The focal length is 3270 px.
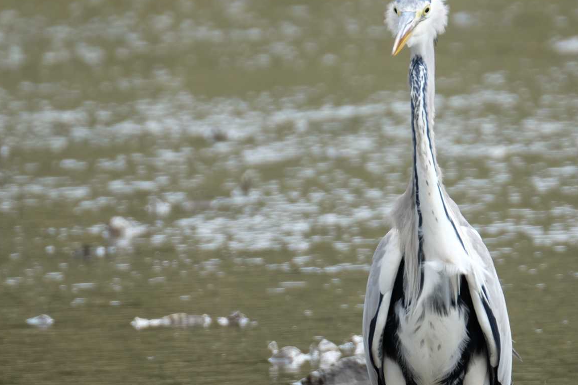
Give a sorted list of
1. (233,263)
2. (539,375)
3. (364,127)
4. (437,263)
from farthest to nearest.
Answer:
(364,127), (233,263), (539,375), (437,263)

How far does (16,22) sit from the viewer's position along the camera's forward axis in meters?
46.4

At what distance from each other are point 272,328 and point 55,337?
1294mm

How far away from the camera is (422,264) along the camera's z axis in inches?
500

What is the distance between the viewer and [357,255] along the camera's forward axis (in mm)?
22538

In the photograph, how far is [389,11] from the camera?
13563 millimetres

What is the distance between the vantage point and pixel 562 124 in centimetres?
3029

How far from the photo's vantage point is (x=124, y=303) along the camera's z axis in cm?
2085

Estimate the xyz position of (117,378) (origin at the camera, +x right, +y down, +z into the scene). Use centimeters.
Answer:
(-94, 102, 1787)

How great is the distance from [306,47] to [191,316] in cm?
2043

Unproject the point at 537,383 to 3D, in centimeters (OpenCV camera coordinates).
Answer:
(129, 99, 1691)

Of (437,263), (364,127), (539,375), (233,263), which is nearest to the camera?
(437,263)

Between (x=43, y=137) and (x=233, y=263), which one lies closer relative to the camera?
(x=233, y=263)

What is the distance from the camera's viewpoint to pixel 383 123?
31.4m

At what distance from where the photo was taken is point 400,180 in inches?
1054

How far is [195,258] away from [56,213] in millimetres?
3228

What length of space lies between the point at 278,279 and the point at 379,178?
5414mm

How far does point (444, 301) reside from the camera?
1277cm

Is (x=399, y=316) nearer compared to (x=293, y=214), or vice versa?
(x=399, y=316)

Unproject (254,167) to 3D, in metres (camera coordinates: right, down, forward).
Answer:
(-0.30, -0.21, 28.46)

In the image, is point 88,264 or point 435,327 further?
point 88,264

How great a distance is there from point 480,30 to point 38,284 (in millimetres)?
19417

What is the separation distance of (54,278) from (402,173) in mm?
5601
